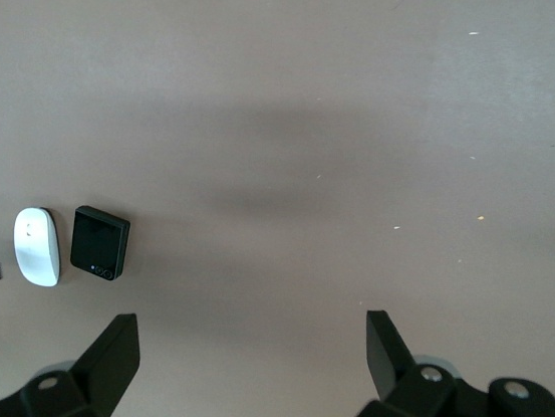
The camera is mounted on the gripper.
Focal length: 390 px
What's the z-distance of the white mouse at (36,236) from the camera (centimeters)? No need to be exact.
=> 51 centimeters
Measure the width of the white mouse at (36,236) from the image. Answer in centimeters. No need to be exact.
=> 6 centimeters
